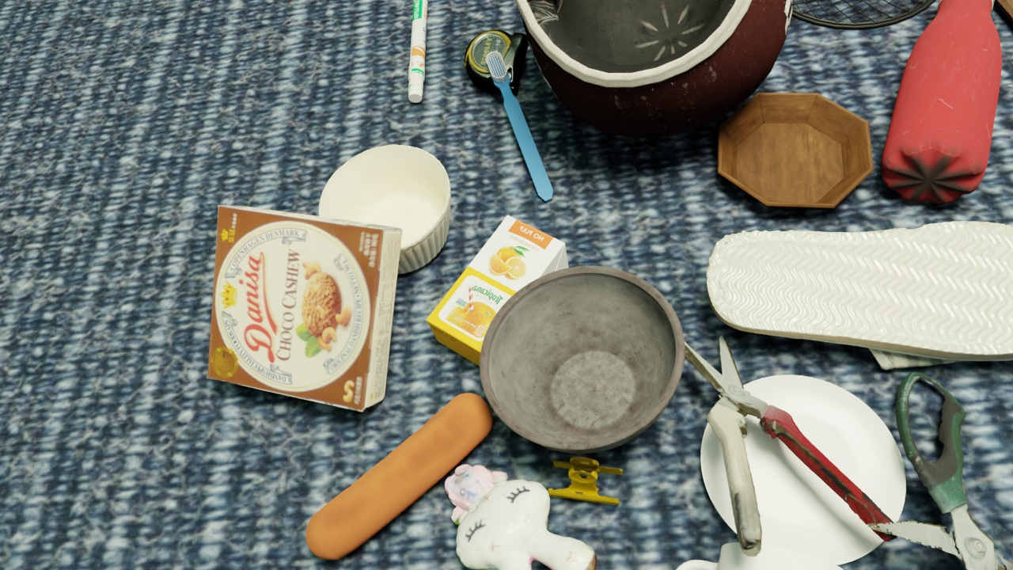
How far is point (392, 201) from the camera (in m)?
0.612
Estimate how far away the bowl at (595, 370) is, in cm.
53.7
